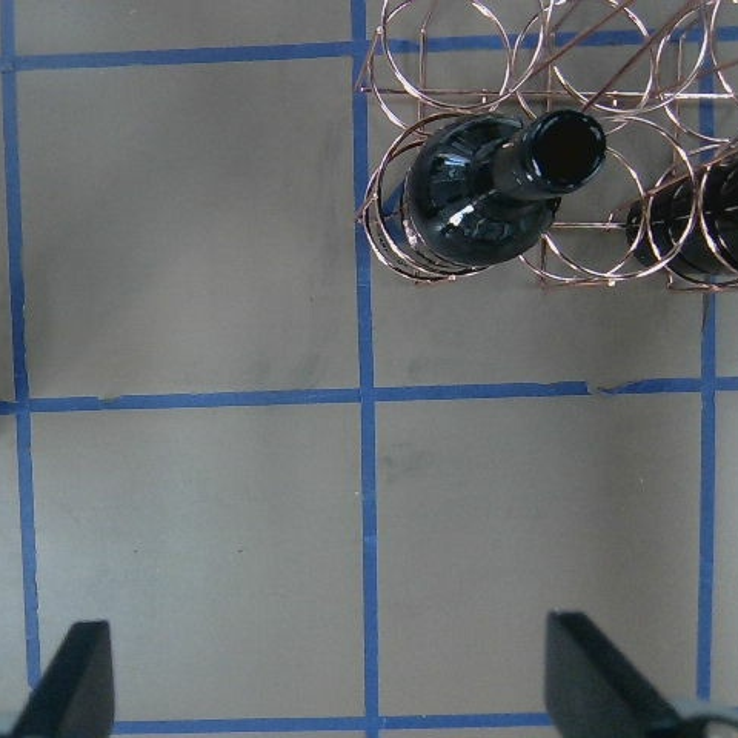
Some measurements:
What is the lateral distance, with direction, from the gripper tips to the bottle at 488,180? 77 millimetres to the right.
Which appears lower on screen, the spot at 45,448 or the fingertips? The fingertips.
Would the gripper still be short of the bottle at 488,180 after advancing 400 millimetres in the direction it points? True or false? False.
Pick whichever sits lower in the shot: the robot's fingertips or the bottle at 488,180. The robot's fingertips.
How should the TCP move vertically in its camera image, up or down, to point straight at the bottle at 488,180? Up.
